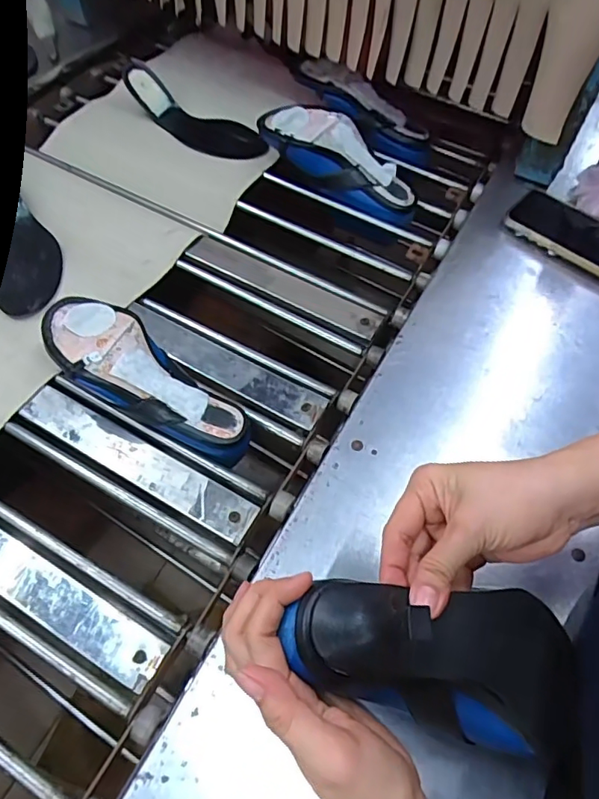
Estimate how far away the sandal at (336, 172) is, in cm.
69.4
